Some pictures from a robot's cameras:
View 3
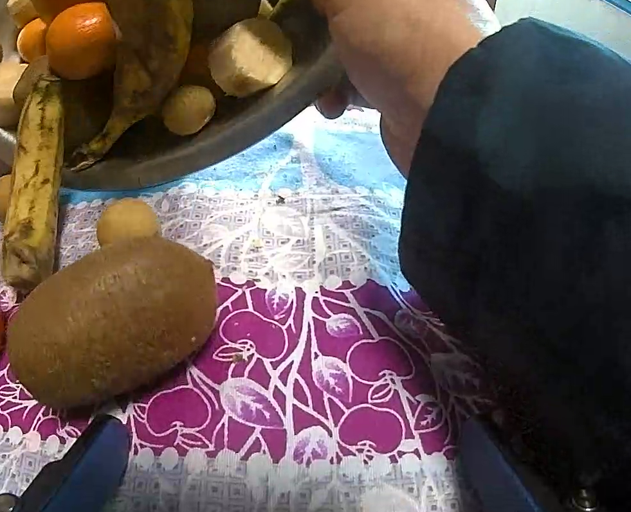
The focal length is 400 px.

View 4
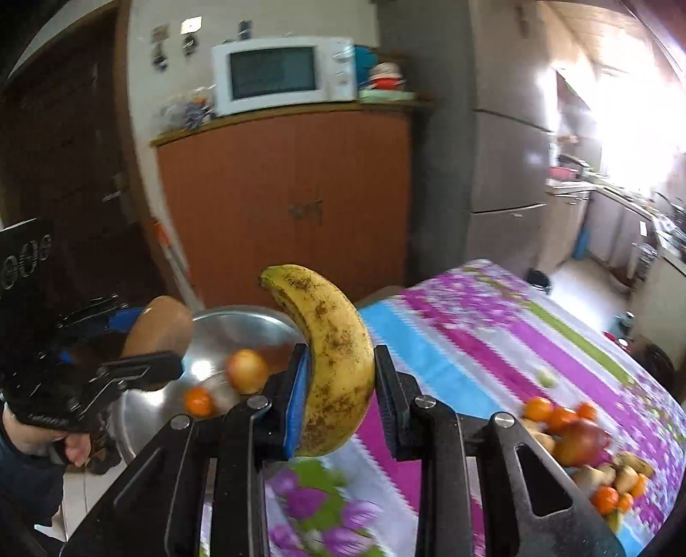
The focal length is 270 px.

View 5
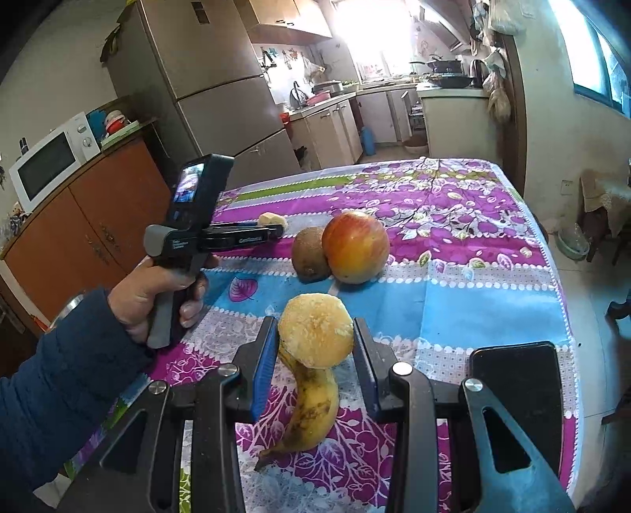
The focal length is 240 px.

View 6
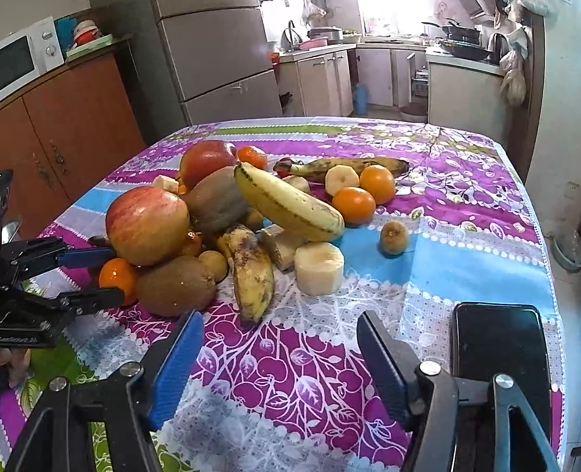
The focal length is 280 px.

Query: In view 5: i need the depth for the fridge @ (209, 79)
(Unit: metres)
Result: about 0.757 metres
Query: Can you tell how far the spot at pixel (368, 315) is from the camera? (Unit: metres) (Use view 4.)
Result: about 0.467 metres
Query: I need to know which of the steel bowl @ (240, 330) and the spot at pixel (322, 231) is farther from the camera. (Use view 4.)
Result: the spot at pixel (322, 231)
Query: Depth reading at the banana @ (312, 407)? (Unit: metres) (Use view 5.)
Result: about 0.135 metres
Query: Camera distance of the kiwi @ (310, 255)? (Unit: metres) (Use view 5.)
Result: about 0.249 metres
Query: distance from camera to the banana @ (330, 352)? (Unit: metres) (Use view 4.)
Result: about 0.102 metres
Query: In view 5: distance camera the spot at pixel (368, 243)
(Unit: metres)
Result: about 0.208 metres
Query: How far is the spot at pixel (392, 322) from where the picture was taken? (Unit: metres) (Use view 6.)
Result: about 0.168 metres
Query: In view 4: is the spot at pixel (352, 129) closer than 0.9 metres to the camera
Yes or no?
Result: yes
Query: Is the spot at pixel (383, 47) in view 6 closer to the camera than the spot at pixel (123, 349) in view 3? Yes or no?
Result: no
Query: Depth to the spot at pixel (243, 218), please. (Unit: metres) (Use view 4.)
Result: about 0.710 metres
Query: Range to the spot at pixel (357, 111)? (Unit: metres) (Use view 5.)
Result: about 2.391 metres
